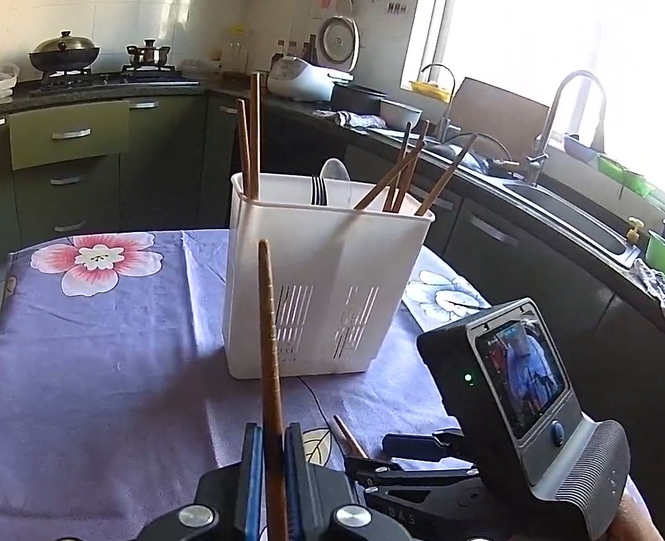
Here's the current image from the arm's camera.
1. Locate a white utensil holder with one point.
(x=328, y=279)
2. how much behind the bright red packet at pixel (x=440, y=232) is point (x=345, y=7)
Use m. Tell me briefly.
I can't tell, because I don't see any bright red packet.
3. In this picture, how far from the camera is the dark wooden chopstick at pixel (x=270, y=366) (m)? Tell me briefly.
It's roughly 0.133 m from the lens.
